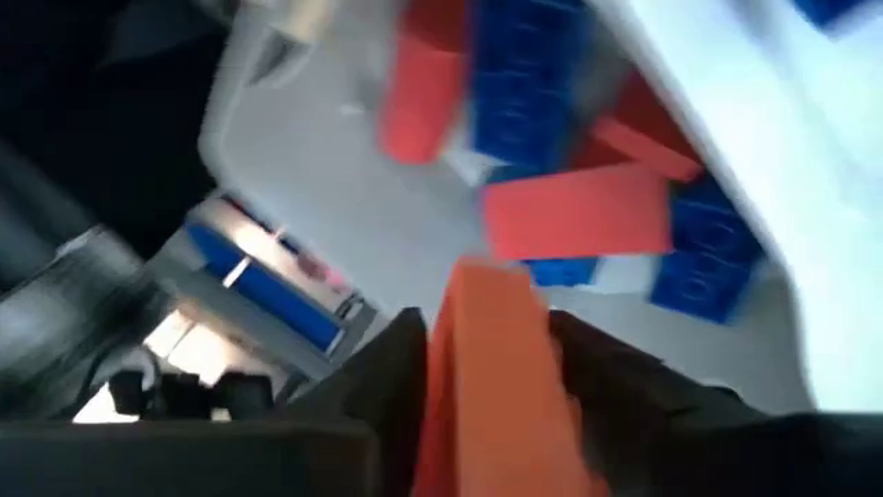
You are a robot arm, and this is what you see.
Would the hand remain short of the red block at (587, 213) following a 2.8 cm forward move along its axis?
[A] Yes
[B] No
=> [A] Yes
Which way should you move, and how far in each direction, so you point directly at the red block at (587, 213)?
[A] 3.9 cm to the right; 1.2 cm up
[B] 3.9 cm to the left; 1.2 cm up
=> [A] 3.9 cm to the right; 1.2 cm up
